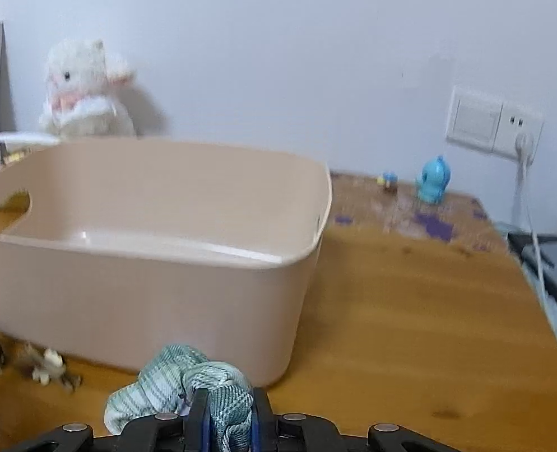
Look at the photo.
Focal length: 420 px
* **closer to camera (the point at (346, 301) vs the point at (502, 438)):** point at (502, 438)
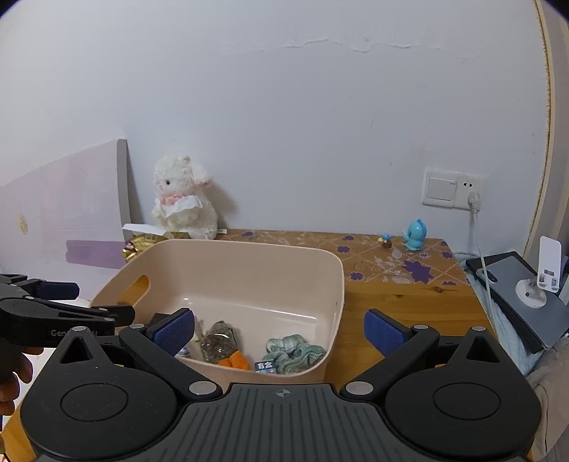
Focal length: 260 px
* **closer to camera (the point at (341, 272) vs the point at (373, 132)):** point at (341, 272)
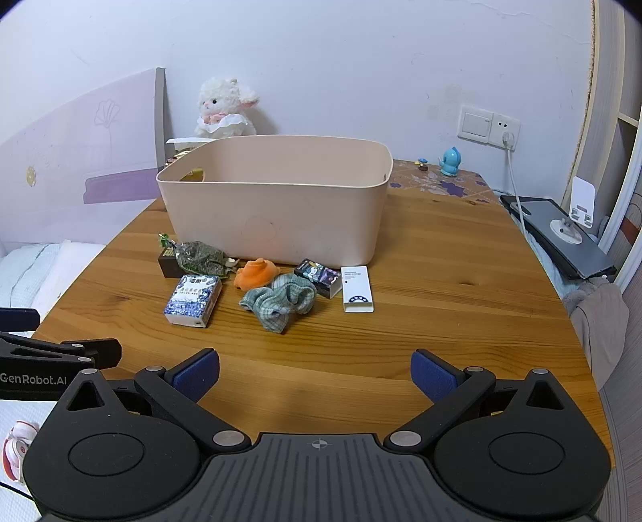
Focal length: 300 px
* **closer to camera (the point at (343, 58) vs the point at (314, 211)):** point at (314, 211)
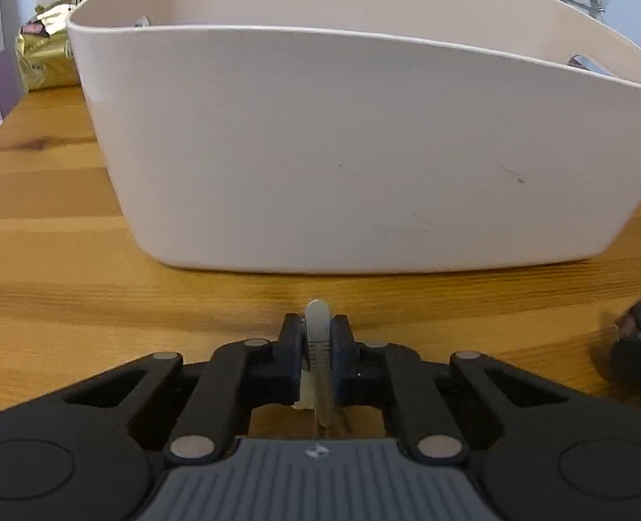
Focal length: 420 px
* **closer to camera (the point at (127, 209) vs the point at (108, 277)):** point at (127, 209)
